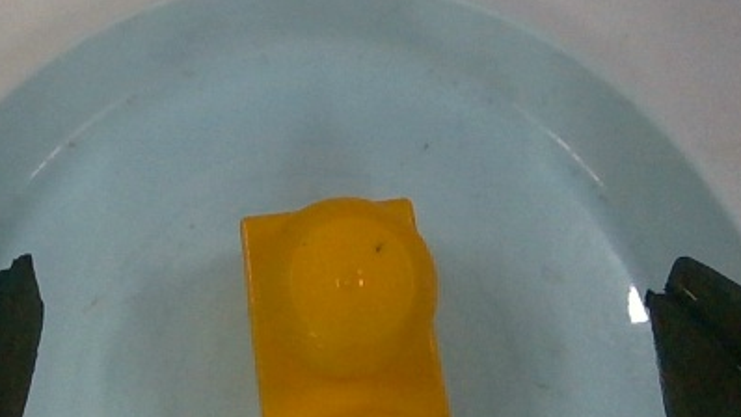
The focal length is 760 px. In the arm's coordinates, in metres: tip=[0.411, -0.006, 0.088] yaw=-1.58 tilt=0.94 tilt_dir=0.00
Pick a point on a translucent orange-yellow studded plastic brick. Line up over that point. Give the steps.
Translucent orange-yellow studded plastic brick: at (360, 391)
Going straight down, the gripper lands at: (337, 307)
Error right in the picture ≈ 0.003 m
Error up in the picture ≈ -0.011 m
Picture right, in the arm's axes = (cos(yaw), sin(yaw)) = (cos(-1.58), sin(-1.58)) = (-0.009, -1.000)
Picture up, in the arm's axes = (-sin(yaw), cos(yaw)) = (1.000, -0.009)
Move = error right × picture right + error up × picture up = 0.003 × (-0.009, -1.000) + (-0.011) × (1.000, -0.009) = (-0.011, -0.003) m
Target = tip + move = (0.411, -0.006) + (-0.011, -0.003) = (0.400, -0.009) m
Distance to move = √((-0.011)² + (-0.003)²) = 0.011 m
Already lined up (within 0.02 m)? 0.011 < 0.02, so yes
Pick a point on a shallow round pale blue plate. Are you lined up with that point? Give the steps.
Shallow round pale blue plate: at (114, 205)
Going straight down, the gripper lands at: (337, 307)
Error right in the picture ≈ -0.044 m
Error up in the picture ≈ 0.033 m
Picture right, in the arm's axes = (cos(yaw), sin(yaw)) = (cos(-1.58), sin(-1.58)) = (-0.009, -1.000)
Picture up, in the arm's axes = (-sin(yaw), cos(yaw)) = (1.000, -0.009)
Move = error right × picture right + error up × picture up = -0.044 × (-0.009, -1.000) + 0.033 × (1.000, -0.009) = (0.033, 0.044) m
Target = tip + move = (0.411, -0.006) + (0.033, 0.044) = (0.444, 0.038) m
Distance to move = √(0.033² + 0.044²) = 0.055 m
Lined up (within 0.02 m)? 0.055 ≥ 0.02, so no
